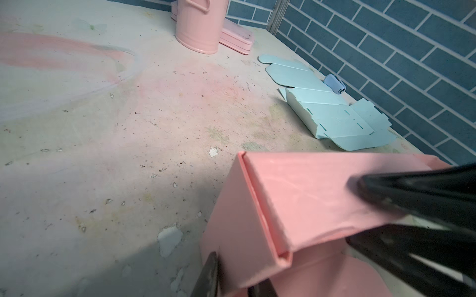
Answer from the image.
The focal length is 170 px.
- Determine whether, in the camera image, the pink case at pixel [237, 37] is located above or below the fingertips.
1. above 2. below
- 1. above
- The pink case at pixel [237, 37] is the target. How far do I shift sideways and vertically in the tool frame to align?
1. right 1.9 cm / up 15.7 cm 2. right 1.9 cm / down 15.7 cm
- 1. right 1.9 cm / up 15.7 cm
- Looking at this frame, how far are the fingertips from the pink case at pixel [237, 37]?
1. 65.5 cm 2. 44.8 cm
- 2. 44.8 cm
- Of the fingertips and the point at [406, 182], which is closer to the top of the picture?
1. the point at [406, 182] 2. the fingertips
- 1. the point at [406, 182]
